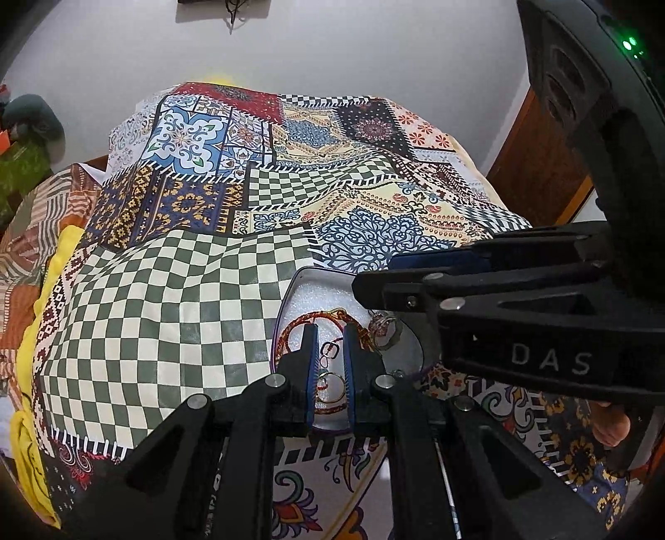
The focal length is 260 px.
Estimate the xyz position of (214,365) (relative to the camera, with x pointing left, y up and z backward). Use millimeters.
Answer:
(73, -61, -138)

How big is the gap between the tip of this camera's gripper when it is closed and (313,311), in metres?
0.025

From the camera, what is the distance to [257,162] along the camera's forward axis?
0.337m

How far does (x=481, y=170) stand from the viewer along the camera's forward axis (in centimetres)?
185.5

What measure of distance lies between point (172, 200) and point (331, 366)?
26.3 cm

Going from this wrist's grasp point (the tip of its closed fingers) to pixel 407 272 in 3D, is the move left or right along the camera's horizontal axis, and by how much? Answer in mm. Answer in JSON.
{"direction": "right", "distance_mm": 31}

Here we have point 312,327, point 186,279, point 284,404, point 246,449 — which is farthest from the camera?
point 186,279

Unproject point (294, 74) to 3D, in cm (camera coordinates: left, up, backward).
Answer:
(18.4, 91.3, -94.8)

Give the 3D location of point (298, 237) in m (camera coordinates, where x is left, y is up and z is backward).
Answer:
(0.030, 0.026, -0.220)

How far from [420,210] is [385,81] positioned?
1269 millimetres

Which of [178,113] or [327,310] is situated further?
[178,113]

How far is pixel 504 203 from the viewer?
5.485 feet

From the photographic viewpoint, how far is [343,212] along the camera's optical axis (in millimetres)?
239

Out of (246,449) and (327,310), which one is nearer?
(246,449)

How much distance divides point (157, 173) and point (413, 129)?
0.547 metres

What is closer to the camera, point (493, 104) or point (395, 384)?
point (395, 384)

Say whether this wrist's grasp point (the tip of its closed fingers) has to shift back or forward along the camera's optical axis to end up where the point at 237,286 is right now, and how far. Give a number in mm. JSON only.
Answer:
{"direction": "forward", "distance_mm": 43}

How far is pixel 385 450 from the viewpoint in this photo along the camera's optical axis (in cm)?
12.1

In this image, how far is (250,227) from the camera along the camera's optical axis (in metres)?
0.246

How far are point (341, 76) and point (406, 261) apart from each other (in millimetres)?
1301

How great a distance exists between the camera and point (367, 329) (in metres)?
0.149

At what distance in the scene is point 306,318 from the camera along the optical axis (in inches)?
5.78

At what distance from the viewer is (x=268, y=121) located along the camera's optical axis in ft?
1.398

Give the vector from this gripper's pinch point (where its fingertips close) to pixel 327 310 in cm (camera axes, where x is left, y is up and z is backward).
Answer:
(0.3, 0.9, -2.2)

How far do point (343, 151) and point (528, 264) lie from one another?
384 mm

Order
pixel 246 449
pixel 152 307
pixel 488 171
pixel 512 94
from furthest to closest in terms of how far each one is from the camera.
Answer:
pixel 488 171 → pixel 512 94 → pixel 152 307 → pixel 246 449

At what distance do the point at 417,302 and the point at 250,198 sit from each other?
0.258 metres
